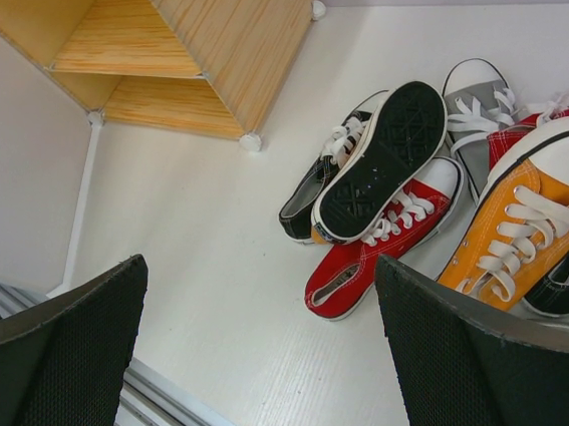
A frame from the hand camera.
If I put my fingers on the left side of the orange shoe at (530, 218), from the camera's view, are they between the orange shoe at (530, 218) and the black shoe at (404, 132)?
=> yes
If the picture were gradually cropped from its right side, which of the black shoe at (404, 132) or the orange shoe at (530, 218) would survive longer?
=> the black shoe
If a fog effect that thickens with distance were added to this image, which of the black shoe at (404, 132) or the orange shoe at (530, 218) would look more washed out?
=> the black shoe
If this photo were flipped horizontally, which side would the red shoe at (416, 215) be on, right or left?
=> left
